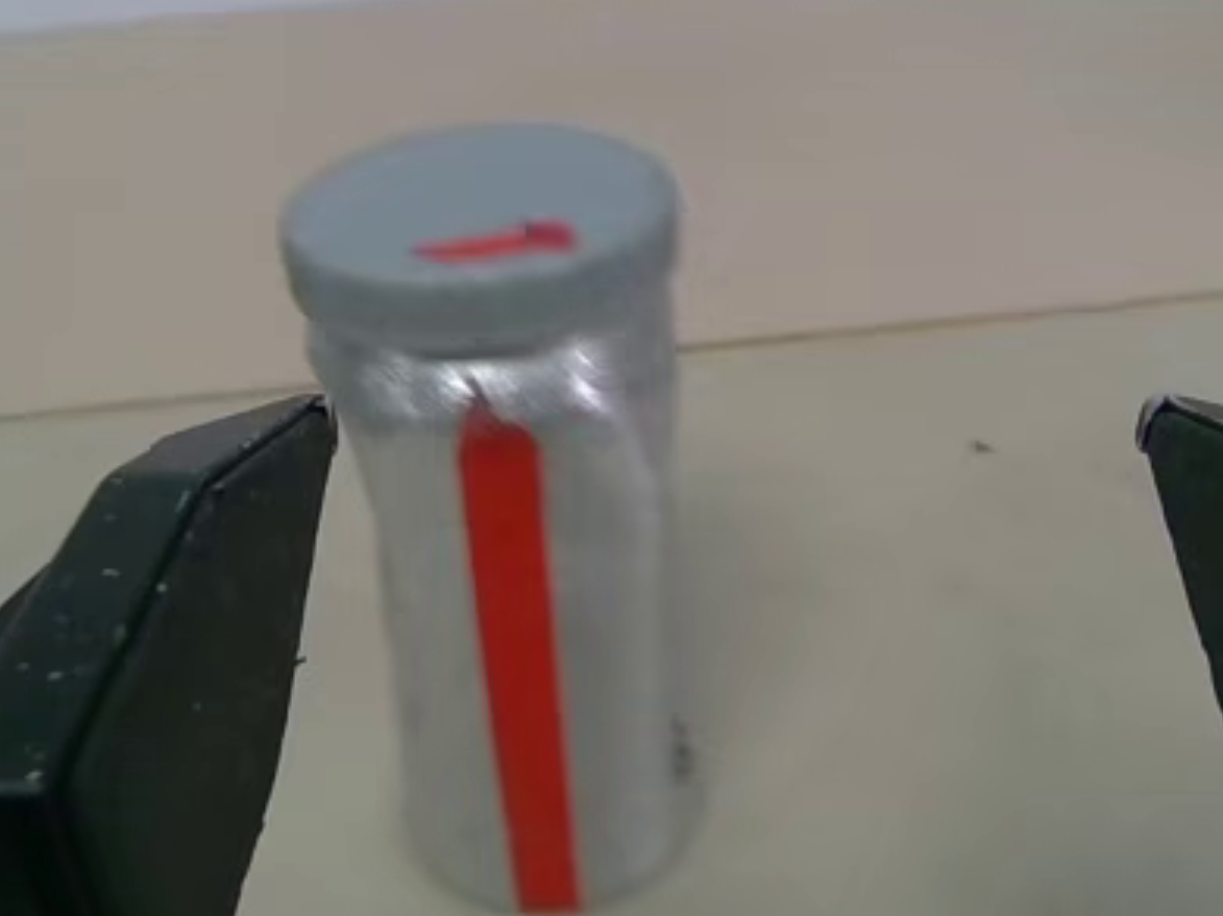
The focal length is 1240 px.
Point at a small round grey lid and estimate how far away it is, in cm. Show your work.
Location: (495, 236)
Edges: (286, 264), (677, 212)
Size in pixels = sqrt((677 - 286)^2 + (264 - 212)^2) = 394 px
Real size ≈ 5.0 cm
Depth = focal length * real size / size in pixels = 1240 * 5.0 / 394 = 15.7 cm
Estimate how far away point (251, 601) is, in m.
0.081
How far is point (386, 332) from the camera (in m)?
0.150
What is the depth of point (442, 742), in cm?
17.9
